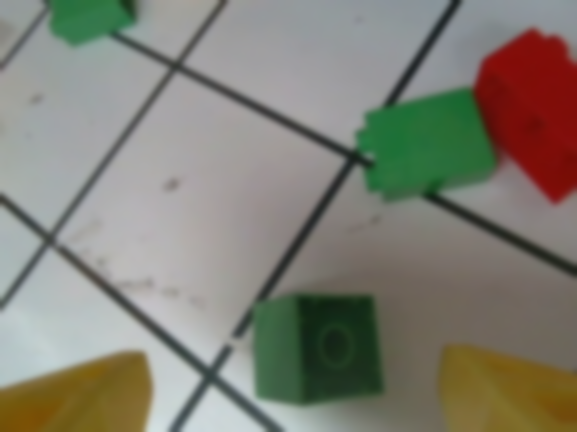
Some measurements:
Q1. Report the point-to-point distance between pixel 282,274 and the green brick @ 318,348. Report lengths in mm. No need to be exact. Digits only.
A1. 38

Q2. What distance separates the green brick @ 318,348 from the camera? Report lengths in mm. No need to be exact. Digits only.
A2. 129

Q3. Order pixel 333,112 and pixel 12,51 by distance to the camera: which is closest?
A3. pixel 333,112

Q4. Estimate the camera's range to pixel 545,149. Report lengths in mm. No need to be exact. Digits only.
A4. 131

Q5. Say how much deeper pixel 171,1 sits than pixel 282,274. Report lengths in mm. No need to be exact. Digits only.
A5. 53

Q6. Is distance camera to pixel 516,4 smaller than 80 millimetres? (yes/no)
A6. no

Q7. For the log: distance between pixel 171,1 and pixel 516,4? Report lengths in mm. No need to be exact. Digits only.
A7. 160

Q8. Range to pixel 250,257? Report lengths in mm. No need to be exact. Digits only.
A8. 165

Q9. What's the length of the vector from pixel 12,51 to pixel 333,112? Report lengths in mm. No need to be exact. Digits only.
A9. 189

